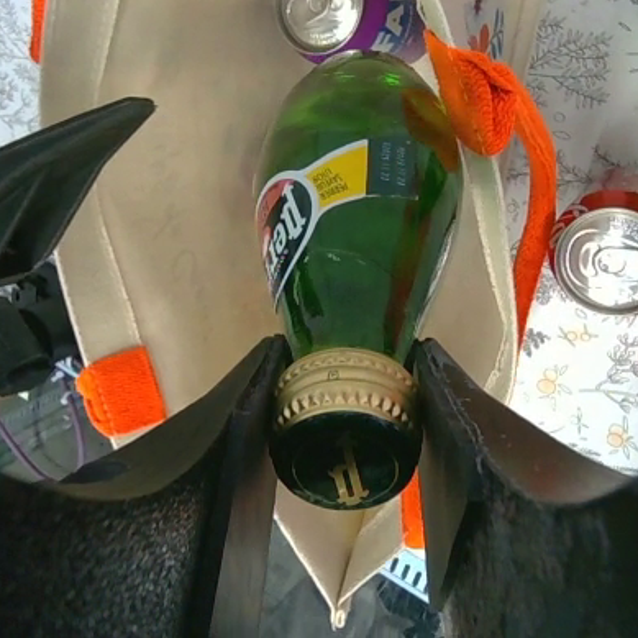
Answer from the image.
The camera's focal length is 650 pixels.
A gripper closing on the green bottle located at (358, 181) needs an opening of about 4cm.
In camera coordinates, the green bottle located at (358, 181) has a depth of 16cm.
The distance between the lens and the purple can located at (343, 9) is 34cm.
